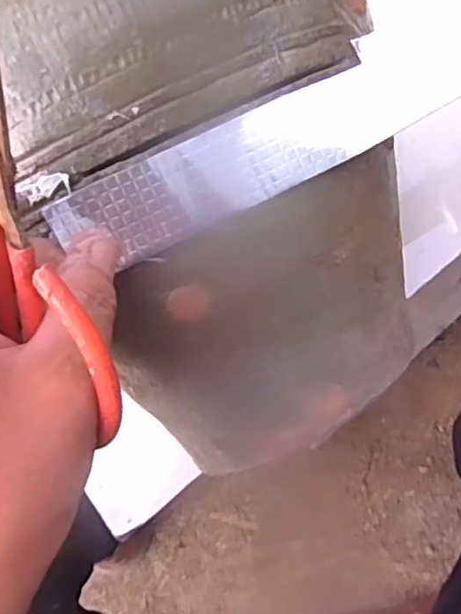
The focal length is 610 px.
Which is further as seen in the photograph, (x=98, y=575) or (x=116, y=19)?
(x=98, y=575)

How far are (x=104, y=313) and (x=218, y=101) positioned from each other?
0.10 meters

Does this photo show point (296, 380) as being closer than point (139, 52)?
No

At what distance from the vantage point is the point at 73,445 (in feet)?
0.67

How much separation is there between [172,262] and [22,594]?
0.12 m

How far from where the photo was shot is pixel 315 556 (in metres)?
0.77

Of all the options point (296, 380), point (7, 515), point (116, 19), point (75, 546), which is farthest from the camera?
point (75, 546)

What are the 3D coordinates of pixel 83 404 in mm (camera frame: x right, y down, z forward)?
(-45, 29, 205)

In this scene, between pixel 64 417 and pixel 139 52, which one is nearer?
pixel 64 417

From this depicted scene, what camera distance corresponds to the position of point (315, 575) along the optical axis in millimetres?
767

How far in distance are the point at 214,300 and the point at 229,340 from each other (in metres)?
0.02

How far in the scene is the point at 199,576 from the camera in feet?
2.62

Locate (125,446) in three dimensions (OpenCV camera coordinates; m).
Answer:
(-0.072, 0.095, 0.464)

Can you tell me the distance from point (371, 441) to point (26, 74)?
2.155ft

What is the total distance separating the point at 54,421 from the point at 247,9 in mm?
170

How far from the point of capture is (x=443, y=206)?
59.7 centimetres

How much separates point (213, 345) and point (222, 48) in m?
0.13

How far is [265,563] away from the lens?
785mm

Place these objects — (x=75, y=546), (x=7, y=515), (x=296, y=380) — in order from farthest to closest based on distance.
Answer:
(x=75, y=546), (x=296, y=380), (x=7, y=515)

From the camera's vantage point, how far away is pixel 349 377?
29.5 centimetres

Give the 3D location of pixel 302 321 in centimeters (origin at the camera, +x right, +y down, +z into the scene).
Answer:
(3.3, 0.6, 27.8)

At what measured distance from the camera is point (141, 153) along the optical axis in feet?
0.81

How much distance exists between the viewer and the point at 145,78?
233 millimetres
